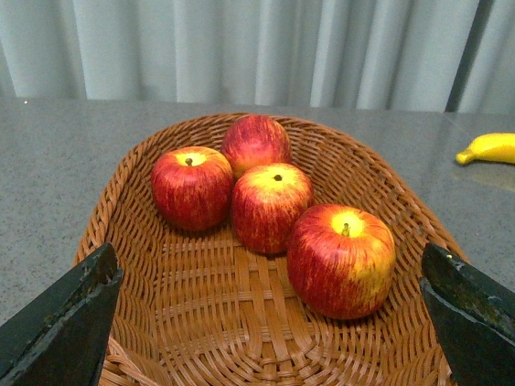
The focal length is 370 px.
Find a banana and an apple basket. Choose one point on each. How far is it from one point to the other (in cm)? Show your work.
Banana: pixel (493, 147), depth ≈ 46.0 cm
Apple basket: pixel (210, 313), depth ≈ 24.9 cm
Gap in the image plane ≈ 37.1 cm
Depth gap = 46.0 - 24.9 = 21.1 cm
Total distance = √(gap in the image plane² + depth gap²) = √(37.1² + 21.1²) = 42.7 cm
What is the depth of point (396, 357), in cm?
21.1
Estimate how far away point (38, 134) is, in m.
0.523
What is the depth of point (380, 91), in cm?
64.0
